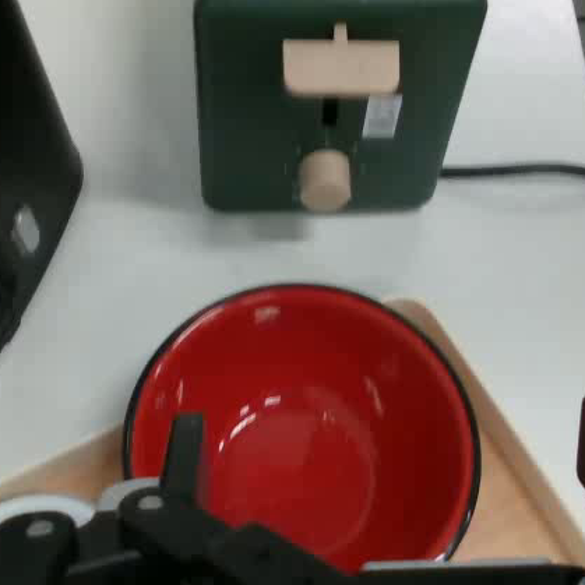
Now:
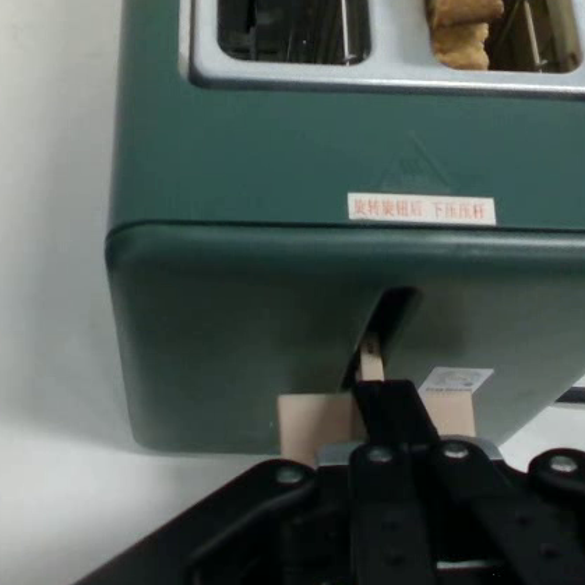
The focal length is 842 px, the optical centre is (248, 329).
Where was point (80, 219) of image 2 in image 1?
[165, 87]
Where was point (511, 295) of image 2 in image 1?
[397, 29]
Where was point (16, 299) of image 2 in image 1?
[128, 133]
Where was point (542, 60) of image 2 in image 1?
out of view
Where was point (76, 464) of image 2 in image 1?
[170, 221]
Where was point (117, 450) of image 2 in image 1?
[195, 214]
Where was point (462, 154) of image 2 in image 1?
out of view
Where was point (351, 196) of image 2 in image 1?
out of view
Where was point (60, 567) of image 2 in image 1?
[164, 275]
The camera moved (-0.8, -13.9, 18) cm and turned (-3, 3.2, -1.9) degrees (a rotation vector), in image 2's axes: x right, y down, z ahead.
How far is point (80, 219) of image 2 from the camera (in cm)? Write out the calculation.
Match in image 1: (165, 87)
Lens distortion: small
Corrected for the turn = (165, 87) rotated by (3, -3.2, 1.9) degrees = (124, 33)
Parallax in y = 33 - 219 = -186 px
Pixels from centre = 33 - 329 = -296 px
Depth = (focal length * move down - pixels from centre * move ahead) / parallax = (842 * (-13.9) - (-296) * 18) / (-186) = (-11703.8 - (-5328)) / (-186) = -6375.8 / (-186) = 34.3 cm
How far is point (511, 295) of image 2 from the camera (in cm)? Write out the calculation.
Match in image 1: (397, 29)
Lens distortion: small
Corrected for the turn = (397, 29) rotated by (3, -3.2, 1.9) degrees = (362, -14)
Parallax in y = -14 - 295 = -309 px
Pixels from centre = -14 - 329 = -343 px
Depth = (focal length * move down - pixels from centre * move ahead) / parallax = (842 * (-13.9) - (-343) * 18) / (-309) = (-11703.8 - (-6174)) / (-309) = -5529.8 / (-309) = 17.9 cm
